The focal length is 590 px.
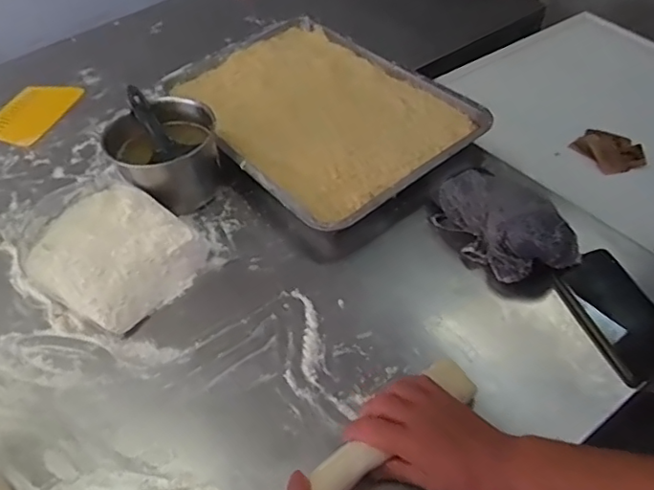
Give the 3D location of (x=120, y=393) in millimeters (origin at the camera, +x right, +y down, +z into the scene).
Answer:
(-234, 169, 676)

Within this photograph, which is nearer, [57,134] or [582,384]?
[582,384]

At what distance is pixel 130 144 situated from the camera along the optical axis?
33.39 inches

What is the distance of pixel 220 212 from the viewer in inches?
33.99

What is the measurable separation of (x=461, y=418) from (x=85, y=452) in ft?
1.282

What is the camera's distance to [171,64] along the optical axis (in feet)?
4.259

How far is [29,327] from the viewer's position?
73.6 centimetres

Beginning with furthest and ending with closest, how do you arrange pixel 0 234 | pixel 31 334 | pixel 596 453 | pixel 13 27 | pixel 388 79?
1. pixel 13 27
2. pixel 388 79
3. pixel 0 234
4. pixel 31 334
5. pixel 596 453

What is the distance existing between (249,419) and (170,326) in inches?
6.33

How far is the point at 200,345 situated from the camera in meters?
0.704

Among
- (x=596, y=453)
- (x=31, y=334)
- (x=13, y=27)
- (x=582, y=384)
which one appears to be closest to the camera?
(x=596, y=453)

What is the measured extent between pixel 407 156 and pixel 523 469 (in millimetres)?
480

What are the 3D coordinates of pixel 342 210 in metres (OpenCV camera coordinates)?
(0.021, -0.047, 0.800)

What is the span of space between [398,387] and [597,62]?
65.4 centimetres

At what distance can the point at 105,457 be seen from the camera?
62.1 cm

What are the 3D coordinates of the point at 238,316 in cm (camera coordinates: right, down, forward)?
(-10.9, 8.8, 73.2)

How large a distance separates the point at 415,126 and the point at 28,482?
27.15 inches

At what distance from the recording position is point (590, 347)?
0.664 meters

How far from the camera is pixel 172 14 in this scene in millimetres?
1267

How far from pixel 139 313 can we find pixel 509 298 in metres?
0.453

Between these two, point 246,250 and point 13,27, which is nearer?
point 246,250

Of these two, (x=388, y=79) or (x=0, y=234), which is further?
(x=388, y=79)

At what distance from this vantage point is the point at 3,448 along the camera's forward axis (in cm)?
63.4
